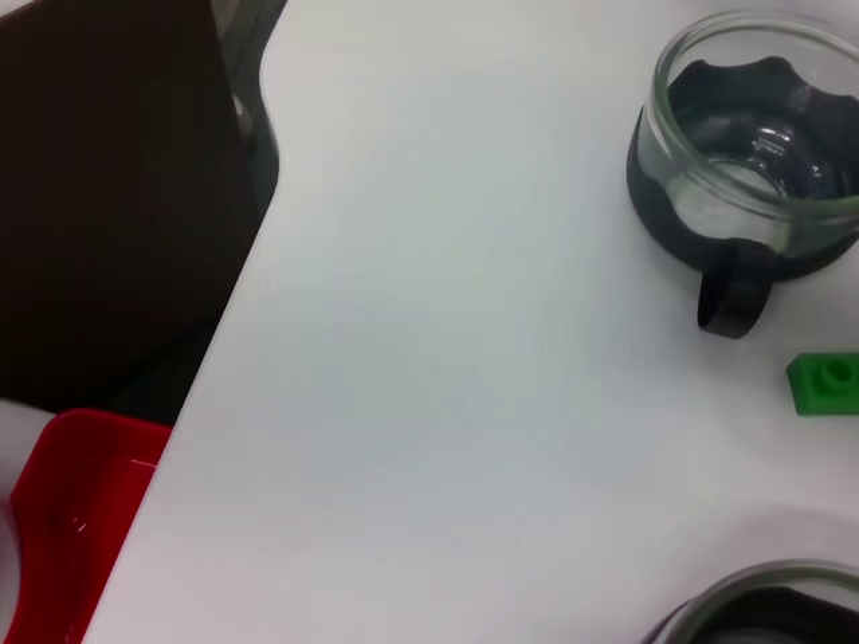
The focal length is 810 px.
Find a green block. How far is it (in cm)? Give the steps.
Location: (824, 379)
Endpoints: (822, 354), (822, 413)
Size in pixels = 413 - 354 = 59 px
Physical size ~ 1.6 cm
Distance = focal length * physical size / size in pixels = 810 * 1.6 / 59 = 22.0 cm
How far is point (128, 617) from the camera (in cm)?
20.0
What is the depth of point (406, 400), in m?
0.229
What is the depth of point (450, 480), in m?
0.218
